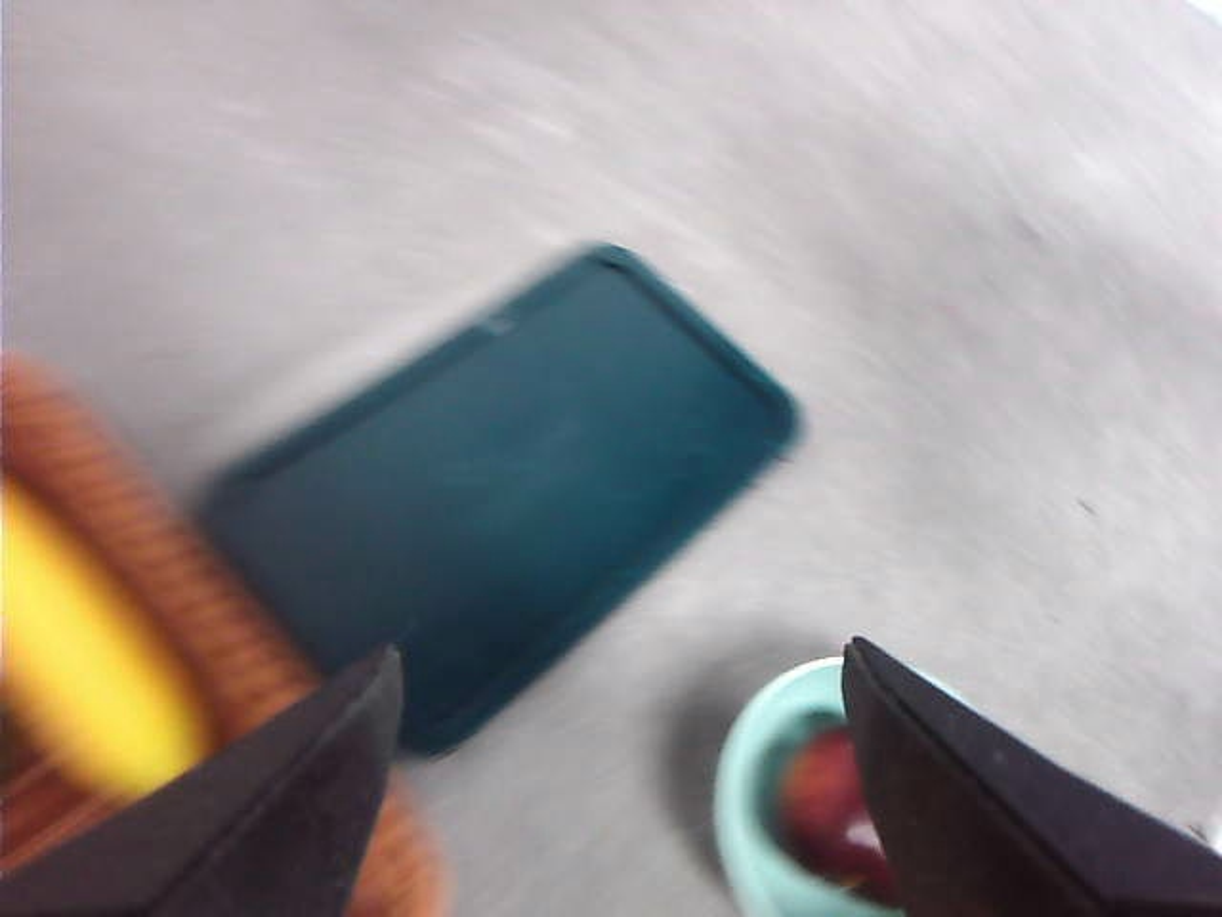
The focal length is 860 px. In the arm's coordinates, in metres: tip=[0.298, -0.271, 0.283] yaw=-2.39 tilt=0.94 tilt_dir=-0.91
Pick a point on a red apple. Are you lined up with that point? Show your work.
Red apple: at (829, 831)
Going straight down, the gripper lands at: (552, 896)
Offset right in the picture: about 0.101 m
Offset up in the picture: about 0.018 m
Picture right, in the arm's axes = (cos(yaw), sin(yaw)) = (cos(-2.39), sin(-2.39)) = (-0.731, -0.683)
Picture up, in the arm's axes = (-sin(yaw), cos(yaw)) = (0.683, -0.731)
Move = offset right * picture right + offset up * picture up = 0.101 * (-0.731, -0.683) + 0.018 * (0.683, -0.731) = (-0.062, -0.082) m
Target = tip + move = (0.298, -0.271) + (-0.062, -0.082) = (0.236, -0.353) m
Distance to move = sqrt((-0.062)^2 + (-0.082)^2) = 0.103 m
Lined up (within 0.02 m)? 0.103 >= 0.02, so no
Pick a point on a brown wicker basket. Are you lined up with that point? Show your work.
Brown wicker basket: at (252, 673)
Going straight down, the gripper lands at: (552, 896)
Offset right in the picture: about -0.109 m
Offset up in the picture: about 0.061 m
Picture right, in the arm's axes = (cos(yaw), sin(yaw)) = (cos(-2.39), sin(-2.39)) = (-0.731, -0.683)
Picture up, in the arm's axes = (-sin(yaw), cos(yaw)) = (0.683, -0.731)
Move = offset right * picture right + offset up * picture up = -0.109 * (-0.731, -0.683) + 0.061 * (0.683, -0.731) = (0.121, 0.030) m
Target = tip + move = (0.298, -0.271) + (0.121, 0.030) = (0.419, -0.241) m
Distance to move = sqrt(0.121^2 + 0.030^2) = 0.125 m
Lined up (within 0.02 m)? 0.125 >= 0.02, so no
